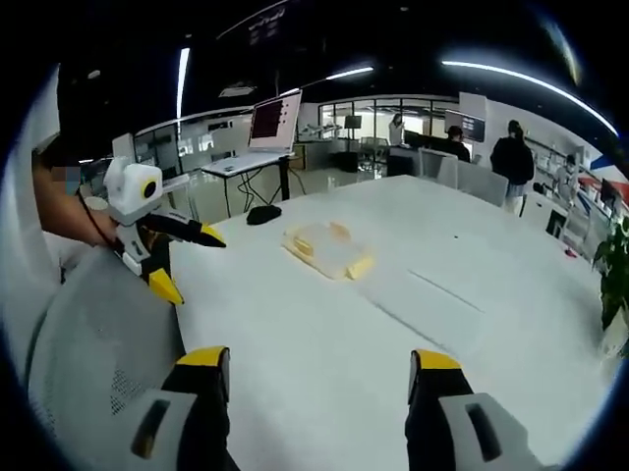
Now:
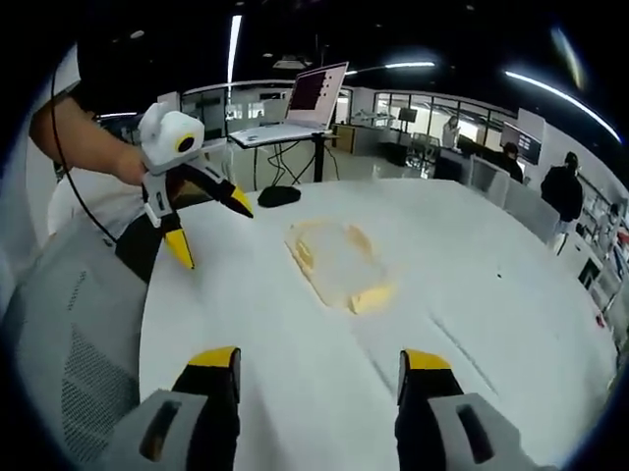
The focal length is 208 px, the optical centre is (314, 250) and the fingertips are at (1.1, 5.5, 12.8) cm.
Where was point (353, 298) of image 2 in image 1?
[349, 269]
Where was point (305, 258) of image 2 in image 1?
[305, 250]
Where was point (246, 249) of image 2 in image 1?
[245, 261]
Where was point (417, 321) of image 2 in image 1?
[400, 276]
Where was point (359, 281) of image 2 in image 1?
[348, 258]
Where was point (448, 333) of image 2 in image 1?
[426, 278]
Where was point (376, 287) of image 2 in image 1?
[363, 259]
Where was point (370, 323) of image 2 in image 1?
[366, 283]
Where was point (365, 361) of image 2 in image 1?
[371, 307]
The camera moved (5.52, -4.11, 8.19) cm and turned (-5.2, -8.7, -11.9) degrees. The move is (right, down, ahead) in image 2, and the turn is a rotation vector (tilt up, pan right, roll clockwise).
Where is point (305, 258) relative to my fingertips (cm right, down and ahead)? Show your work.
In image 1: (305, 250)
Lens distortion: small
With the camera's turn undone = (305, 250) rotated by (5.2, 8.7, 11.9) degrees = (339, 233)
Shift in x = 339 - 305 = 34 px
Pixels from centre = 339 - 314 = 25 px
Depth = (focal length * move right - pixels from centre * move ahead) / shift = (208 * 5.52 - 25 * 8.19) / 34 = (1148.16 - 204.75) / 34 = 943.41 / 34 = 27.7 cm
Right of the camera = (x - centre x) * depth / focal length = (305 - 314) * 27.7 / 208 = -1.2 cm
Down from the camera = (y - centre y) * depth / focal length = (258 - 250) * 27.7 / 208 = 1.1 cm
From the fingertips = (right, down, depth) - fingertips = (-1.2, 1.1, 27.7) - (1.1, 5.5, 12.8) = (-2.3, -4.4, 14.9) cm
Would the fingertips close on that exact spot? no
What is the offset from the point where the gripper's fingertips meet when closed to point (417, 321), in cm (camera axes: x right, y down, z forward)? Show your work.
In image 1: (400, 276)
Lens distortion: too large to triangulate
Depth by eye ≈ 22.4 cm
Right of the camera ≈ 12.7 cm
Down from the camera ≈ 8.7 cm
From the fingertips = (right, down, depth) - fingertips = (12.7, 8.7, 22.4) - (1.1, 5.5, 12.8) = (11.6, 3.2, 9.6) cm
Would the fingertips close on that exact spot? no
